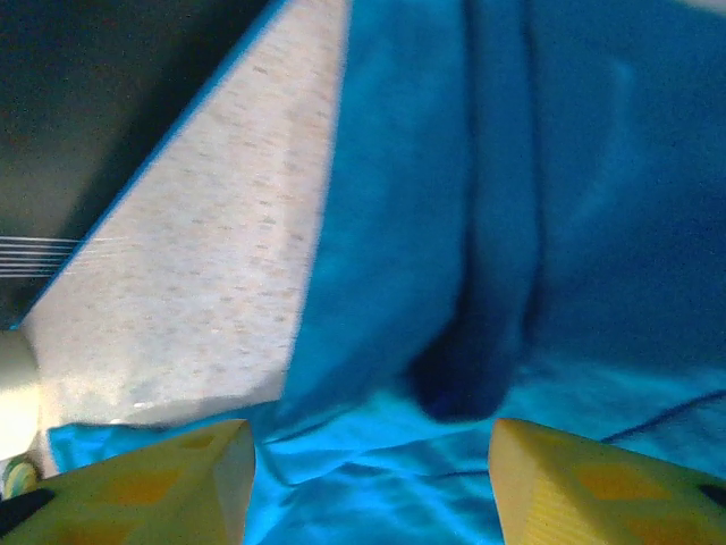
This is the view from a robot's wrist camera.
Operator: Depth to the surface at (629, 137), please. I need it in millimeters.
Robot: 93 millimeters
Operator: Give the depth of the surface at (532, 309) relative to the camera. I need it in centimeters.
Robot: 10.5 centimeters
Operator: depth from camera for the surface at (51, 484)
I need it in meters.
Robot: 0.066 meters
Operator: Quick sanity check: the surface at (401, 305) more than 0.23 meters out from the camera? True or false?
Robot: False
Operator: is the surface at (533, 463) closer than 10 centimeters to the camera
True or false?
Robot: True
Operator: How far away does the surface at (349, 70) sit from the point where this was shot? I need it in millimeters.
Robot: 140 millimeters
